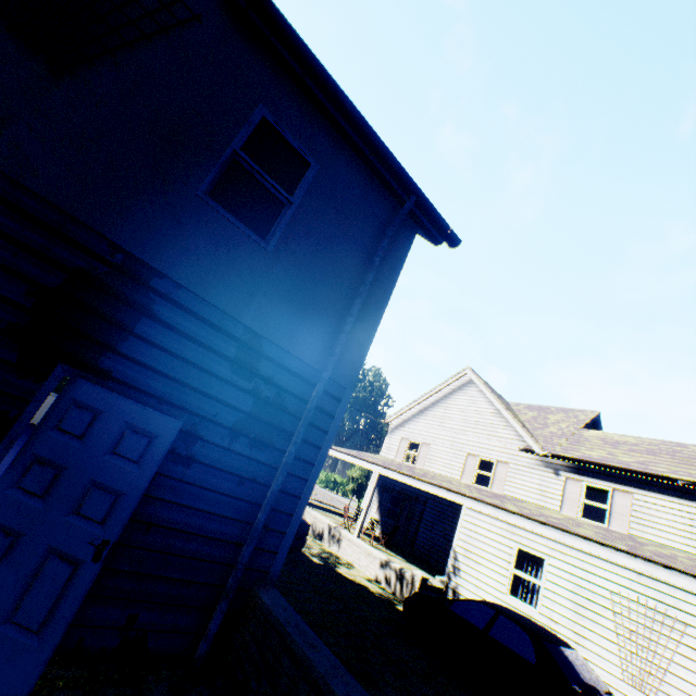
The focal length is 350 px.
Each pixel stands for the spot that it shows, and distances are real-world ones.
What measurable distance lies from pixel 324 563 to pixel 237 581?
910 centimetres

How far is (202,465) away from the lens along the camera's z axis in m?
3.91

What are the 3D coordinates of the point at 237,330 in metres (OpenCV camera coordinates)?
(-1.33, -0.22, 4.19)

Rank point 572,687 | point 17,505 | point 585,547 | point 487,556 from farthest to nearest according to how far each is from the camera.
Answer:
point 487,556 → point 585,547 → point 572,687 → point 17,505

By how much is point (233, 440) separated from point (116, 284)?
208 cm

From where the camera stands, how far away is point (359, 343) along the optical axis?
17.6 feet

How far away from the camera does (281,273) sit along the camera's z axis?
15.0ft

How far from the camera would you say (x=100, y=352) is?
11.0ft

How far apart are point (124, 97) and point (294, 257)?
234 cm

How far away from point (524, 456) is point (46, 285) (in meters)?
19.3

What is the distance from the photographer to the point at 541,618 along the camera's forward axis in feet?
32.8

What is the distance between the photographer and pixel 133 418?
3184 millimetres

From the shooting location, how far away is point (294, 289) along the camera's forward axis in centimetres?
468

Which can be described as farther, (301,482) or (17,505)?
(301,482)

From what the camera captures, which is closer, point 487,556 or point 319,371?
point 319,371

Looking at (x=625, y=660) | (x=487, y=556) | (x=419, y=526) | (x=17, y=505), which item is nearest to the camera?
(x=17, y=505)

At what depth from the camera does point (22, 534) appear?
283 cm

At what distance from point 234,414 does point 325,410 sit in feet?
4.32

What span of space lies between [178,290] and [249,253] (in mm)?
971

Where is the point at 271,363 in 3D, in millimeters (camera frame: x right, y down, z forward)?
(-981, 202, 4453)

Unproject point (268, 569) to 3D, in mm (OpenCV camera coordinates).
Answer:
(-1003, 2777, 4367)

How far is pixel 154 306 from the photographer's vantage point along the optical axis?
3652mm

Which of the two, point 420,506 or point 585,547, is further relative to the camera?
point 420,506
